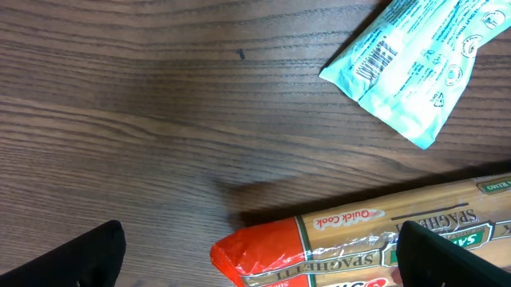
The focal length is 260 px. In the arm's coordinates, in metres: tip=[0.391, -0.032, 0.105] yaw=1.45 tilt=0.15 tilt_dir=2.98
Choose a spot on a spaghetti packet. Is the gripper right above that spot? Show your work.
Spaghetti packet: at (327, 248)
Going straight down, the gripper lands at: (255, 144)
Error right in the picture ≈ 0.052 m
Error up in the picture ≈ -0.063 m
Picture right, in the arm's axes = (cos(yaw), sin(yaw)) = (cos(1.45), sin(1.45)) = (0.121, 0.993)
Picture up, in the arm's axes = (-sin(yaw), cos(yaw)) = (-0.993, 0.121)
Move = error right * picture right + error up * picture up = 0.052 * (0.121, 0.993) + (-0.063) * (-0.993, 0.121) = (0.069, 0.044) m
New position = tip + move = (0.391, -0.032) + (0.069, 0.044) = (0.460, 0.012) m
Distance to move = sqrt(0.069^2 + 0.044^2) = 0.082 m
Lined up (within 0.02 m)? 0.082 >= 0.02, so no
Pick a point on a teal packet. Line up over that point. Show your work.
Teal packet: at (402, 70)
Going straight down, the gripper lands at: (255, 144)
Error right in the picture ≈ 0.092 m
Error up in the picture ≈ 0.057 m
Picture right, in the arm's axes = (cos(yaw), sin(yaw)) = (cos(1.45), sin(1.45)) = (0.121, 0.993)
Picture up, in the arm's axes = (-sin(yaw), cos(yaw)) = (-0.993, 0.121)
Move = error right * picture right + error up * picture up = 0.092 * (0.121, 0.993) + 0.057 * (-0.993, 0.121) = (-0.045, 0.098) m
New position = tip + move = (0.391, -0.032) + (-0.045, 0.098) = (0.346, 0.066) m
Distance to move = sqrt((-0.045)^2 + 0.098^2) = 0.108 m
Lined up already (within 0.02 m)? 0.108 >= 0.02, so no
